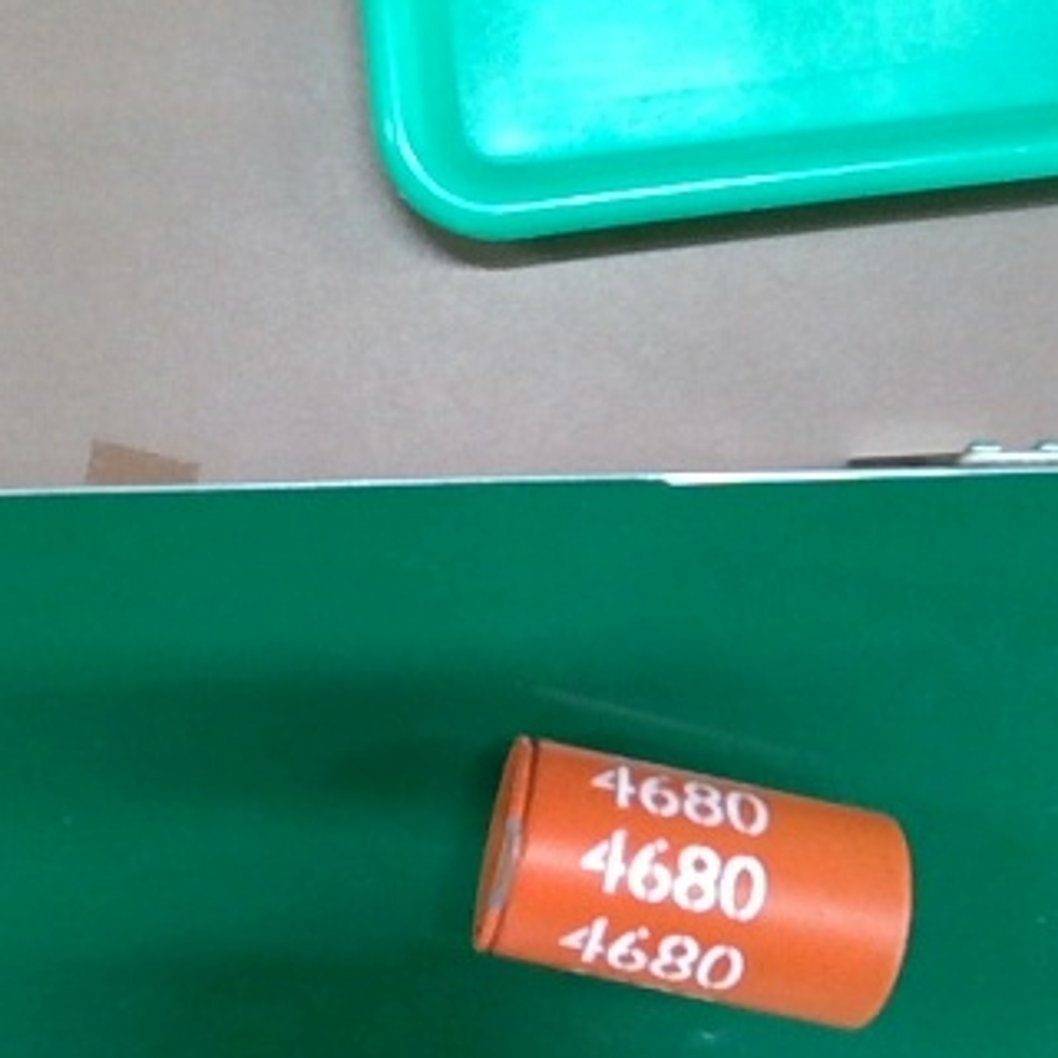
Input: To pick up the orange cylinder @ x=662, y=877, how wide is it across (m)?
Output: About 0.043 m, judging by the image.
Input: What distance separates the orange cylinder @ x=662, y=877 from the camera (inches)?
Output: 9.5 in or so.
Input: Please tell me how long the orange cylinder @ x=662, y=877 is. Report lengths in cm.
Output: About 8.2 cm, I think.
